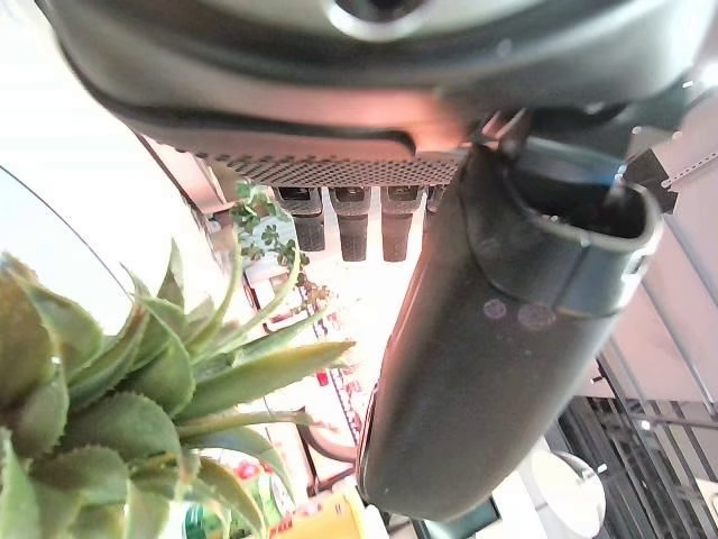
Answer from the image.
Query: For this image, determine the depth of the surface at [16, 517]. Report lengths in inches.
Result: 3 in or so.
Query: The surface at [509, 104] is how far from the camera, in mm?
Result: Roughly 47 mm from the viewpoint.
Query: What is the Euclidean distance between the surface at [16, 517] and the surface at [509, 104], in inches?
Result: It's about 5 in.
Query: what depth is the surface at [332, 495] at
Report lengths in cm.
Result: The surface at [332, 495] sits about 36 cm away.
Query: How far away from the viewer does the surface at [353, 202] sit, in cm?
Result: Looks like 15 cm.
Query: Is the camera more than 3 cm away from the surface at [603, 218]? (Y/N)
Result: Y
